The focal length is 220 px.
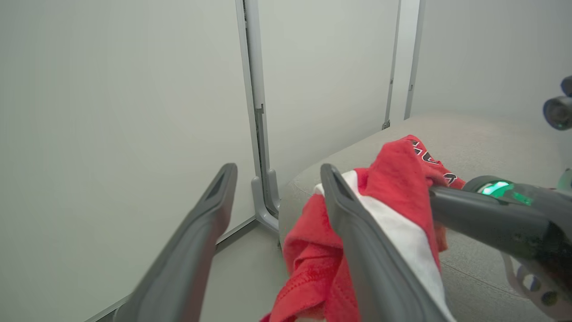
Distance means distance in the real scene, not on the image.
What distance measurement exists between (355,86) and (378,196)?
1157 mm

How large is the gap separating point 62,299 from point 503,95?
5.758 ft

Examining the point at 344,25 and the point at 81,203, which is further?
the point at 344,25

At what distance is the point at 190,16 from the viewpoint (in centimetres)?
53.7

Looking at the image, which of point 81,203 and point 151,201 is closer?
point 81,203

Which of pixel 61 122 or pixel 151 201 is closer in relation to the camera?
pixel 61 122

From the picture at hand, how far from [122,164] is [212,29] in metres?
0.42

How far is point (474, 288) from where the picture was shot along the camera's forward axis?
296mm

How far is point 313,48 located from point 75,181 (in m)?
0.85

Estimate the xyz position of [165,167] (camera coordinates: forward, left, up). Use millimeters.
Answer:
(584, 327, -34)

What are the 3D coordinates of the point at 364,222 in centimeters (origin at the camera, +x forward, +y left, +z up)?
(7.3, -2.6, -2.3)

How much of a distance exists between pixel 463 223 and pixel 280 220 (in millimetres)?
546

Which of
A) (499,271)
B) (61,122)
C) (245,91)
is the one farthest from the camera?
(245,91)

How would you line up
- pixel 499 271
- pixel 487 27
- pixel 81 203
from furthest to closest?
pixel 487 27 → pixel 81 203 → pixel 499 271

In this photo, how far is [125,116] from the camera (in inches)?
19.44

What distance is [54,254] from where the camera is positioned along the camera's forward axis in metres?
0.45

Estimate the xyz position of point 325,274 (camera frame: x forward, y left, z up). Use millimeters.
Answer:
(105, -19, -58)

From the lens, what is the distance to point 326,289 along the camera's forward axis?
101 mm

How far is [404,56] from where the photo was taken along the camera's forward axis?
1.27 meters

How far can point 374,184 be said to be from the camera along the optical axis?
11.5cm

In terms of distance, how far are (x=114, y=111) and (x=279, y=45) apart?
0.54 meters

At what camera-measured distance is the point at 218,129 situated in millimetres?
672

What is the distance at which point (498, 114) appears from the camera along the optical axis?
1.02 m
